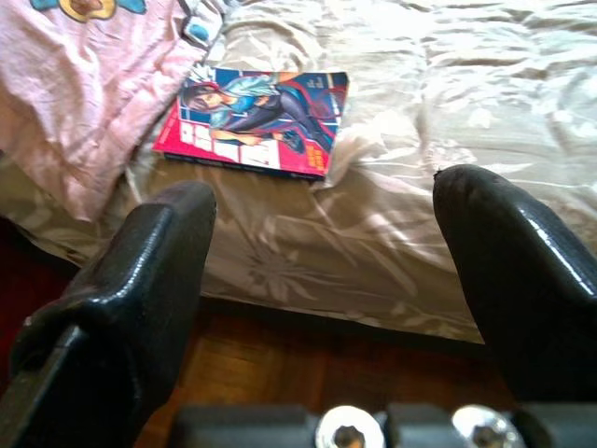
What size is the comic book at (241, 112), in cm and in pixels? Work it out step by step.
Actual size ~ 21.6 cm
Endpoints: (175, 103), (338, 127)
Apparent size = sqrt((338 - 175)**2 + (127 - 103)**2) = 165 px
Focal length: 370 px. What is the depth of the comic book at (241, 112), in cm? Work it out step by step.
Depth = focal length * actual size / apparent size = 370 * 21.6 / 165 = 48.4 cm
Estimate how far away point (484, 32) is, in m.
0.526
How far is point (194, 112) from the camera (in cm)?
48.0
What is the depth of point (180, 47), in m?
0.540
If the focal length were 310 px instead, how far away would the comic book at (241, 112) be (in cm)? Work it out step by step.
Depth = focal length * actual size / apparent size = 310 * 21.6 / 165 = 40.6 cm
